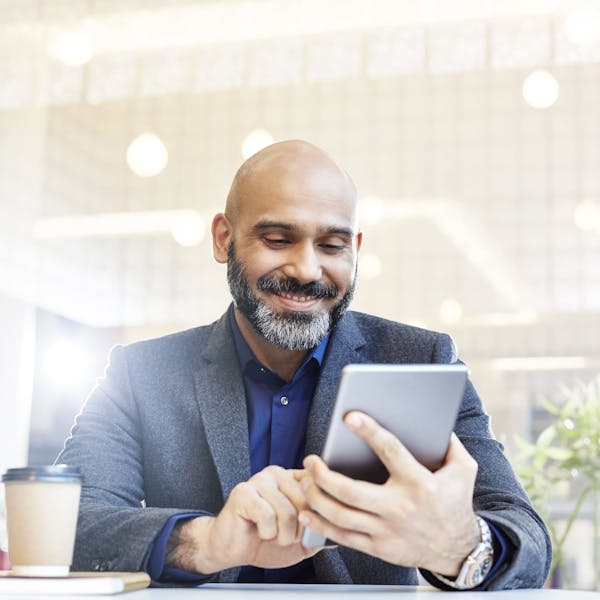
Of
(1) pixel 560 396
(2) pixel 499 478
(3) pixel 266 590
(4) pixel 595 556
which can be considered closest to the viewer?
(3) pixel 266 590

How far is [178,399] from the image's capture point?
1.49 meters

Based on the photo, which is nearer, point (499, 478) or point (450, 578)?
point (450, 578)

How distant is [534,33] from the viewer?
4039 mm

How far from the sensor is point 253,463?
1.48m

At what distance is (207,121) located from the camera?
432 cm

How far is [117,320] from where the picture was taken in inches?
165

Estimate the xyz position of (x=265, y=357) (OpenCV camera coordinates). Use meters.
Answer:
(-0.06, 0.09, 1.56)

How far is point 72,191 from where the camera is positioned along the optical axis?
436cm

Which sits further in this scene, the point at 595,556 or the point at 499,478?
the point at 595,556

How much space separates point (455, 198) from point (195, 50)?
134 cm

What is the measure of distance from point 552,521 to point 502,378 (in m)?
0.58

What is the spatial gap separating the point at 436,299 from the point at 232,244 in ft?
8.21

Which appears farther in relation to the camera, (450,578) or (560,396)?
(560,396)

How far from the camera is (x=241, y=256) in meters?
1.52

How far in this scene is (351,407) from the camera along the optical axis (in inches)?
33.4

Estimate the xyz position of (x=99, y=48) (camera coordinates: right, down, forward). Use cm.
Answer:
(-91, -114, 444)

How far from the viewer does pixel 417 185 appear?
13.4 feet

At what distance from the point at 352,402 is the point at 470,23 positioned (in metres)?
3.56

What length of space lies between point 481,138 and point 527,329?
0.82 meters

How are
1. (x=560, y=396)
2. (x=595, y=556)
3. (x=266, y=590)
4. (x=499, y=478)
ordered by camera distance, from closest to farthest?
(x=266, y=590) < (x=499, y=478) < (x=595, y=556) < (x=560, y=396)

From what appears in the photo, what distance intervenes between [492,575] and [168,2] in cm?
379

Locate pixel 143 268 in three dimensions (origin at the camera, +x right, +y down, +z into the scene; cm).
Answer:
(-68, -14, 426)
